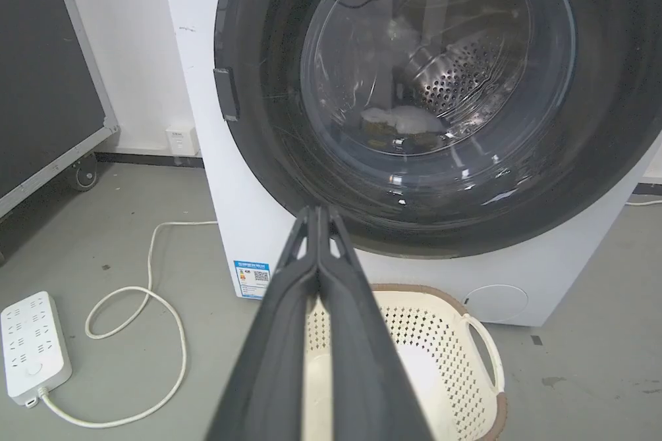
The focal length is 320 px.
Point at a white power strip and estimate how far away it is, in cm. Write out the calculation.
Pixel: (36, 359)
Endpoints: (4, 358), (64, 342)
Size in pixels = √((64 − 4)² + (358 − 342)²) = 62 px
Real size ≈ 11.1 cm
Depth = focal length × real size / size in pixels = 320 × 11.1 / 62 = 57.3 cm
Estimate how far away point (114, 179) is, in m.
1.148
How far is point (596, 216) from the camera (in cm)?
44.7
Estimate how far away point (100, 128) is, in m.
1.054
